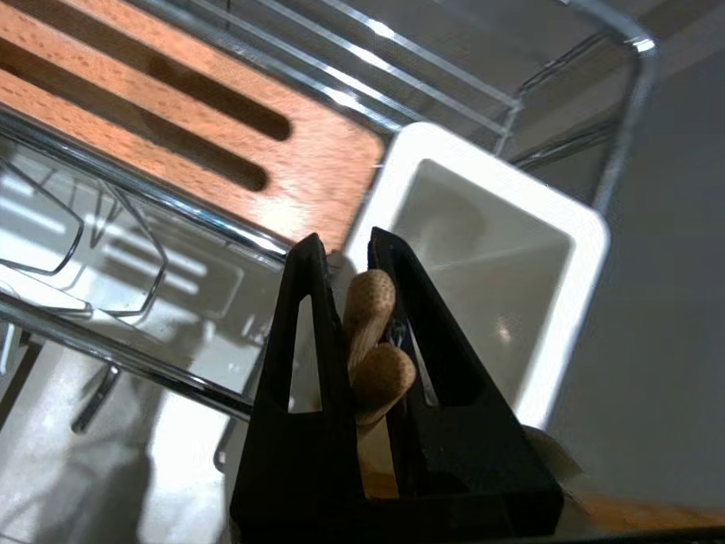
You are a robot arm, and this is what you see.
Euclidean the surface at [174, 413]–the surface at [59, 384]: 16.3 cm
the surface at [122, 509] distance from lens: 69.0 cm
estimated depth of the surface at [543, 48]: 39.4 cm
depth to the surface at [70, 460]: 68.1 cm
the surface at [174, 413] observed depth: 71.2 cm
